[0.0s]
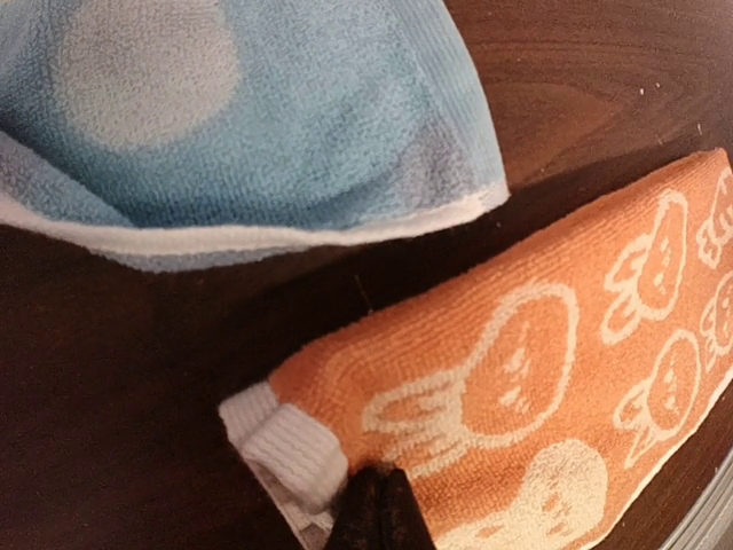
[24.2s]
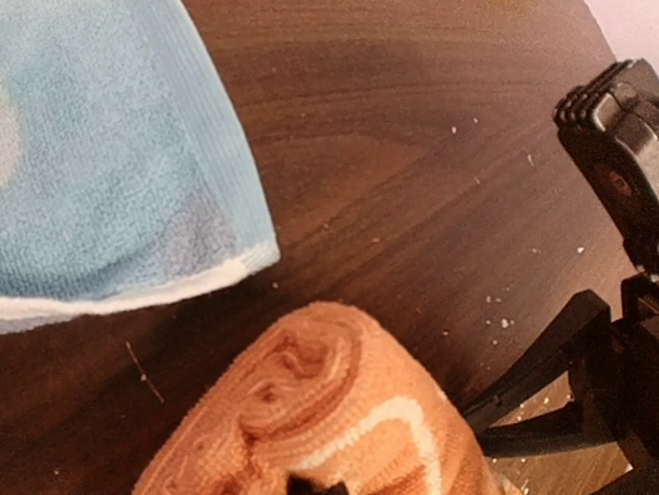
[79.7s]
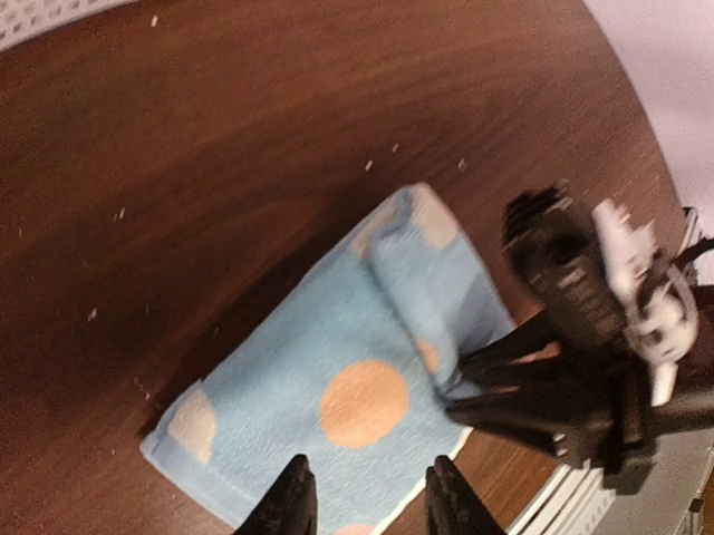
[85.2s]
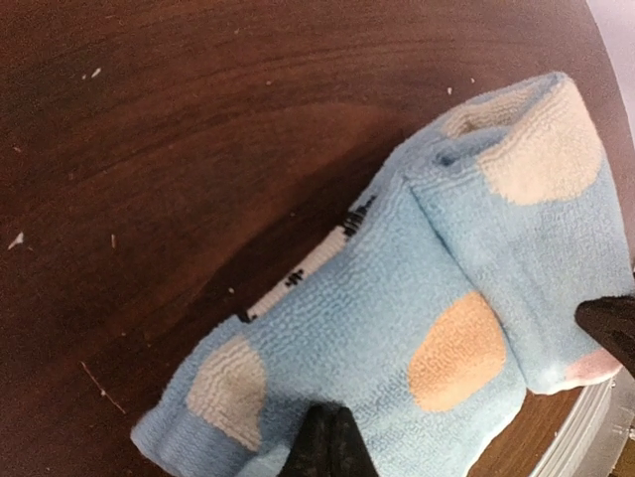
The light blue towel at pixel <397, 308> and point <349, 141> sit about five centimetres from each other.
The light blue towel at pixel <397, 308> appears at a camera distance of nine centimetres.
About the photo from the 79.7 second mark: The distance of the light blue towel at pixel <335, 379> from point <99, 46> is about twenty-two centimetres.
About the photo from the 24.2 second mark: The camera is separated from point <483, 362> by seventeen centimetres.
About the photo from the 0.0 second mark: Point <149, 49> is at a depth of six centimetres.
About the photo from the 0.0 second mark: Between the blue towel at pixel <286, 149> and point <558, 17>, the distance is thirteen centimetres.
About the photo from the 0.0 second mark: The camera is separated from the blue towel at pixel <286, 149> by eight centimetres.
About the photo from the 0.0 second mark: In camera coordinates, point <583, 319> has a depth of ten centimetres.
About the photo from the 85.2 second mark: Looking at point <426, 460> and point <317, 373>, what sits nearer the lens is point <317, 373>.
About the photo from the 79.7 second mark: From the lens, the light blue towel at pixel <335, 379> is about seventeen centimetres away.
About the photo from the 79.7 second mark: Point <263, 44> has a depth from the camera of eighteen centimetres.
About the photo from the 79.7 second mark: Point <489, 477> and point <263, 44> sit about thirty-one centimetres from each other.
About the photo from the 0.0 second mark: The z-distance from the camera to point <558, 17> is twelve centimetres.
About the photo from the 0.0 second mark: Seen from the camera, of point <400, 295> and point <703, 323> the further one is point <703, 323>.
